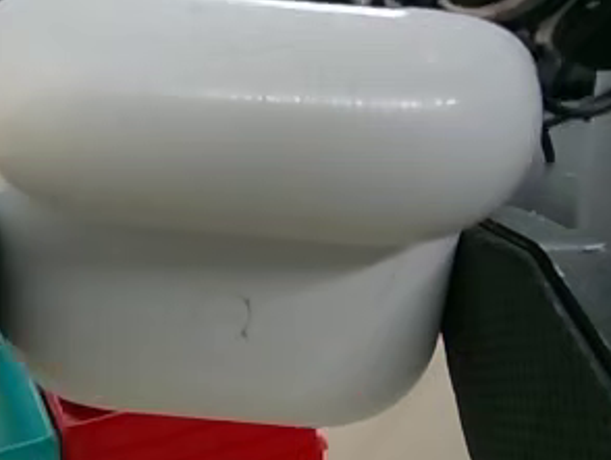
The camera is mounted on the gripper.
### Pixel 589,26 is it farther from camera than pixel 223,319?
yep

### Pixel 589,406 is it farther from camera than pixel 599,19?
nope

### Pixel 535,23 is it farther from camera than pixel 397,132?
yep

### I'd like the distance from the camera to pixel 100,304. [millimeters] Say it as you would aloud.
eighty-nine millimetres

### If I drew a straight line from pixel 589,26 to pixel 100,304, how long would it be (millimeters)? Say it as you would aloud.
two hundred seventy-one millimetres

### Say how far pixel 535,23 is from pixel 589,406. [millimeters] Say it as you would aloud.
two hundred sixty-seven millimetres

